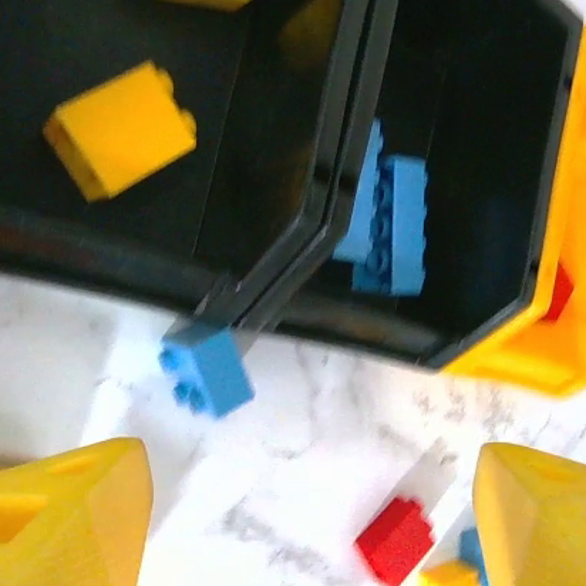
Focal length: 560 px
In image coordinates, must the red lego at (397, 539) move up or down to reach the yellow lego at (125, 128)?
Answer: Up.
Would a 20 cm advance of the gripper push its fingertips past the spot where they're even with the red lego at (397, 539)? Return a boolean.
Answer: True
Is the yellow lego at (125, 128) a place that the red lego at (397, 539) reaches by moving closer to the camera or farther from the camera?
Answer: Closer.
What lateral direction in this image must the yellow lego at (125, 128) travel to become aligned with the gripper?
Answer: Right.
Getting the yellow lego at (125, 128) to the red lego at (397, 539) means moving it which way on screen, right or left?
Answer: Right.
